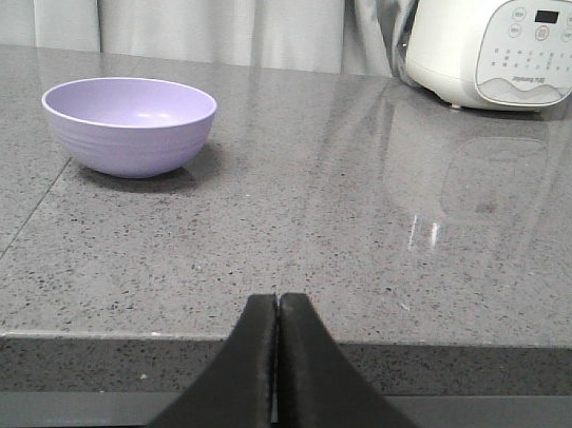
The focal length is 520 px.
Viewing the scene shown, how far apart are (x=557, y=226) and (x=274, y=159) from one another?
9.74 inches

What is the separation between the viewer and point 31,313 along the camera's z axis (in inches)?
10.83

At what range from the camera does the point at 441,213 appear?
433mm

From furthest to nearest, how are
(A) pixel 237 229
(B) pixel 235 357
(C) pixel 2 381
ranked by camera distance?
(A) pixel 237 229, (C) pixel 2 381, (B) pixel 235 357

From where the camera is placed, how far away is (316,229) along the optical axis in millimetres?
387

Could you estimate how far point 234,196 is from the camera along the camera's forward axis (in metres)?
0.42

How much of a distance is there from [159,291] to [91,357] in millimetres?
51

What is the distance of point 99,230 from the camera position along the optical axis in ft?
1.16

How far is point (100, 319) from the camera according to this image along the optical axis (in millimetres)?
276

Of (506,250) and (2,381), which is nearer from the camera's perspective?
(2,381)

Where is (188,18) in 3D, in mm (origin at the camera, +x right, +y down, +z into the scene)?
(-150, -303, 810)

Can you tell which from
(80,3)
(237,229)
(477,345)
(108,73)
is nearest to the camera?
(477,345)

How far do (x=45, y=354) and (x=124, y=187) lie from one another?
171 millimetres

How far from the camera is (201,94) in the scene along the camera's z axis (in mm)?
458

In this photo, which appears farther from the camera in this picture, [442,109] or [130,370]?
[442,109]

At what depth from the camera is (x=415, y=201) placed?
448 mm

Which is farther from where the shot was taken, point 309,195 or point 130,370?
point 309,195

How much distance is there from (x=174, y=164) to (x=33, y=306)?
0.17 metres

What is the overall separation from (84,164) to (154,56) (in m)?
0.47

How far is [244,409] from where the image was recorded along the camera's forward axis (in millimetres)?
74

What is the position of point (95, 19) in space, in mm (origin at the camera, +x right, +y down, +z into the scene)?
(-285, -292, 787)

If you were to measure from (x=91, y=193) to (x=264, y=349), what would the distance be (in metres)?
0.34

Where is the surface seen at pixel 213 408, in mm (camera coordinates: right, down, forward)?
(-10, 27, 74)
